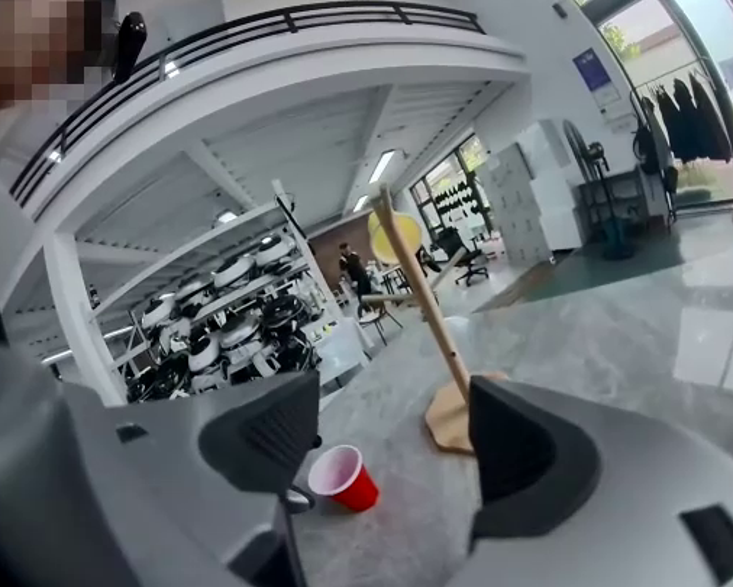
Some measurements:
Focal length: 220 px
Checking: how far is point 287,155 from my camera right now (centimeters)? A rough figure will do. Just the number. 247
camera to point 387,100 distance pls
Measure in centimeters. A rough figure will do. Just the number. 178
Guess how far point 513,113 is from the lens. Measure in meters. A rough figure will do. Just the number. 2.08
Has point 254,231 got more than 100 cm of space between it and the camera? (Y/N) Y.
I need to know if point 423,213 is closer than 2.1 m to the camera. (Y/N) N.
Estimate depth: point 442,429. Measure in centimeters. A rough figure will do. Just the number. 29
